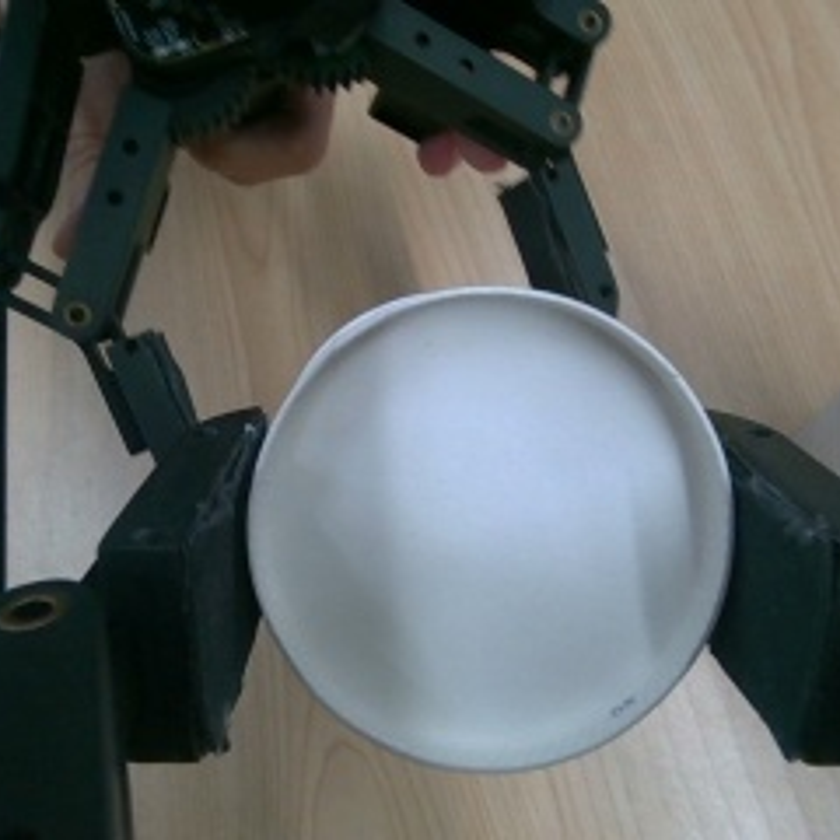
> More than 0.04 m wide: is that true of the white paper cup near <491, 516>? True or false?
true
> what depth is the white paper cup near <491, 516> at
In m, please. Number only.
0.088
